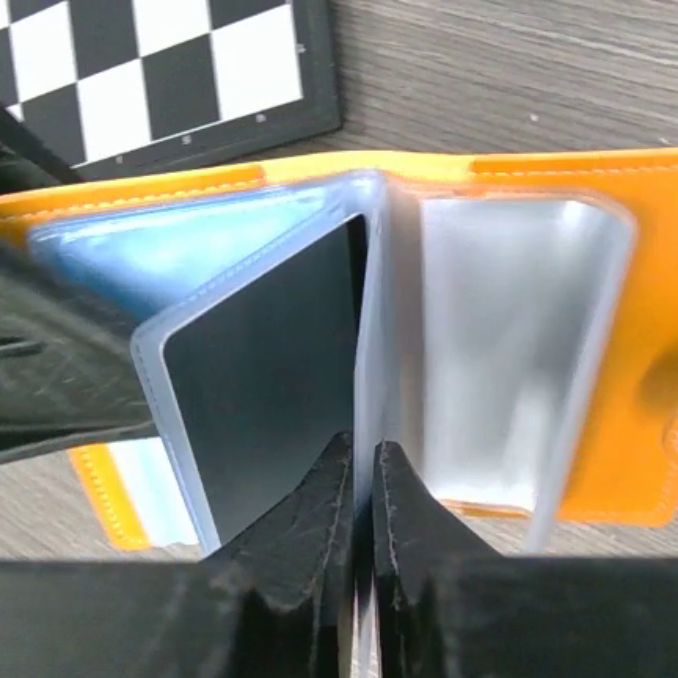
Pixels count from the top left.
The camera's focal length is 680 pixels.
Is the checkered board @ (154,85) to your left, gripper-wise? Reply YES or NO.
YES.
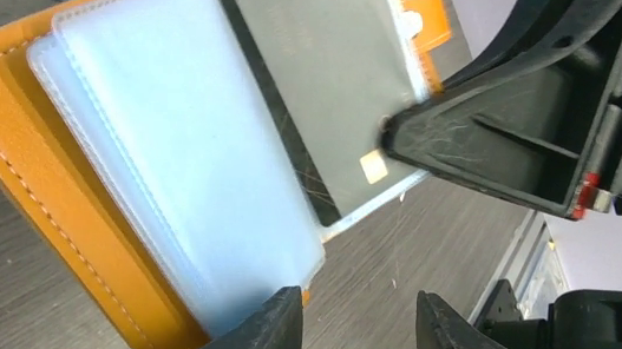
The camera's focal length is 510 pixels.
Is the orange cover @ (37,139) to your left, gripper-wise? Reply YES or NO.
YES.
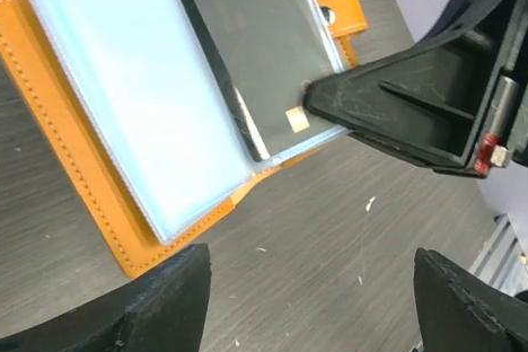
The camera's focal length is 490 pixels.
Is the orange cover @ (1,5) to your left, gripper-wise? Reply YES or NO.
YES.
